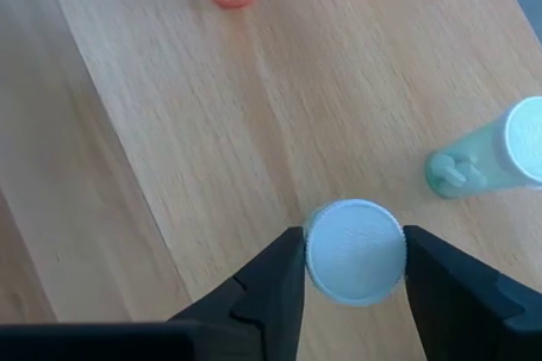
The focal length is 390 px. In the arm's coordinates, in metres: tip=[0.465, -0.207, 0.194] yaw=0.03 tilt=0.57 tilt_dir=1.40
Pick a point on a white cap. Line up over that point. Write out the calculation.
White cap: at (355, 235)
Where the gripper would land: (359, 241)
Error right in the picture: about -0.004 m
Error up in the picture: about 0.000 m
Picture right, in the arm's axes = (cos(yaw), sin(yaw)) = (cos(0.03), sin(0.03)) = (1.000, 0.030)
Picture up, in the arm's axes = (-sin(yaw), cos(yaw)) = (-0.030, 1.000)
Move = error right * picture right + error up * picture up = -0.004 * (1.000, 0.030) + 0.000 * (-0.030, 1.000) = (-0.004, 0.000) m
New position = tip + move = (0.465, -0.207) + (-0.004, 0.000) = (0.461, -0.207) m
Length of the move = sqrt((-0.004)^2 + 0.000^2) = 0.004 m
Lined up before the move (within 0.02 m)? 0.004 < 0.02, so yes
